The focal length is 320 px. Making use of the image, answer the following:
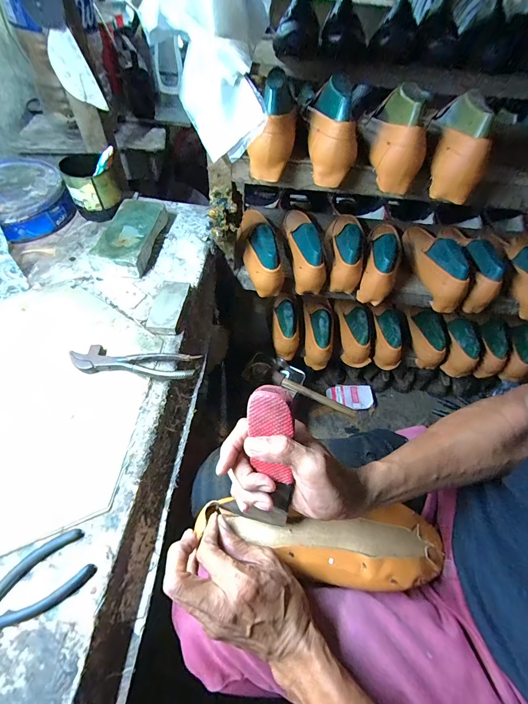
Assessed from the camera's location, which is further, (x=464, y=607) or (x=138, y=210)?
(x=138, y=210)

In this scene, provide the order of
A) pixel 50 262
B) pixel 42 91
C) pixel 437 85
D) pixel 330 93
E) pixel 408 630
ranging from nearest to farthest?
pixel 408 630
pixel 330 93
pixel 50 262
pixel 437 85
pixel 42 91

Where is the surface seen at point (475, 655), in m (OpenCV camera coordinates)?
(0.219, 0.315, 0.329)

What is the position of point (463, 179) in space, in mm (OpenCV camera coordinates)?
(295, -256, 469)

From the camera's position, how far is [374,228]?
0.838 m

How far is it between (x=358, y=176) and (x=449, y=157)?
13.4 centimetres

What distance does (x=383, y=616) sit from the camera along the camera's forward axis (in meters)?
0.353

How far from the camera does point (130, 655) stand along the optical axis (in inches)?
13.39

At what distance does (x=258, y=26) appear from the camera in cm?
41.8

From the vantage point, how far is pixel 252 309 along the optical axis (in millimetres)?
1017

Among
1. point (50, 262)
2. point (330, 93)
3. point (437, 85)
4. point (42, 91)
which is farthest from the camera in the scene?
point (42, 91)

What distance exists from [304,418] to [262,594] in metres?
0.757

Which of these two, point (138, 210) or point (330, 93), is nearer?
point (330, 93)

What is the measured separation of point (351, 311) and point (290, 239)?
0.953 ft

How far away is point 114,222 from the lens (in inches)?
24.33

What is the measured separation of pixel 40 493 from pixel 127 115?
38.35 inches

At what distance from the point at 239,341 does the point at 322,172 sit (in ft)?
2.092

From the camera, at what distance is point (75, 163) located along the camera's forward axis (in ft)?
2.048

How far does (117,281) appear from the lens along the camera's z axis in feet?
1.877

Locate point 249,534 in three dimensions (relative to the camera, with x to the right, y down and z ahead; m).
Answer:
(-0.016, 0.212, 0.369)

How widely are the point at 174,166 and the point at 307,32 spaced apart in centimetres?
63.0

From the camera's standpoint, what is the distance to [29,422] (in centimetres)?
42.7

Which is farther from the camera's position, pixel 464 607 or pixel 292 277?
pixel 292 277
